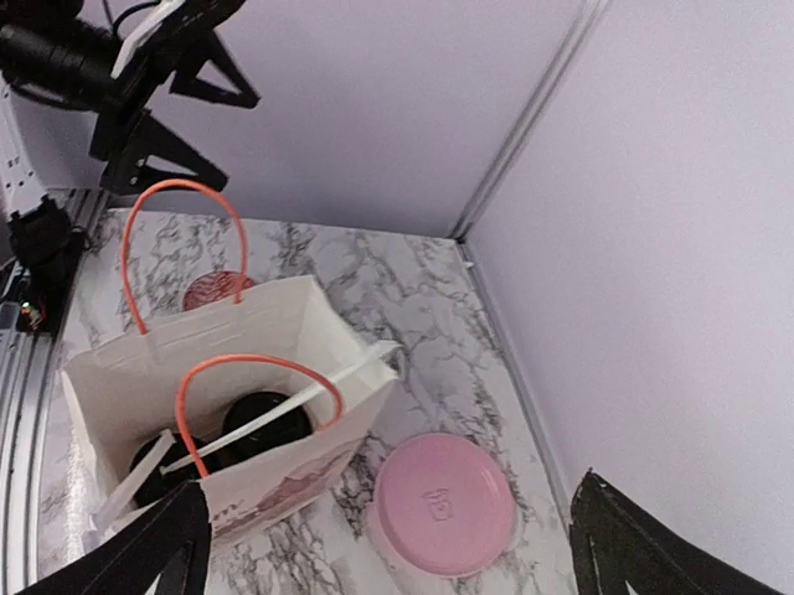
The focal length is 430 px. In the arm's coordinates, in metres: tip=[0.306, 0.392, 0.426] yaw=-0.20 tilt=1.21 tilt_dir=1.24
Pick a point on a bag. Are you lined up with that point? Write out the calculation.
Bag: pixel (122, 384)
Where the gripper would land, going straight down: (260, 582)
Gap right in the picture ≈ -0.134 m
Gap up in the picture ≈ 0.106 m
Picture right, in the arm's axes = (cos(yaw), sin(yaw)) = (cos(-0.20), sin(-0.20)) = (0.980, -0.199)
Picture up, in the arm's axes = (-sin(yaw), cos(yaw)) = (0.199, 0.980)
Move = gap right × picture right + gap up × picture up = -0.134 × (0.980, -0.199) + 0.106 × (0.199, 0.980) = (-0.110, 0.131) m
Target = tip + move = (0.306, 0.392) + (-0.110, 0.131) = (0.196, 0.523) m
Length of the move = √((-0.110)² + 0.131²) = 0.171 m
Lined up (within 0.02 m)? 0.171 ≥ 0.02, so no
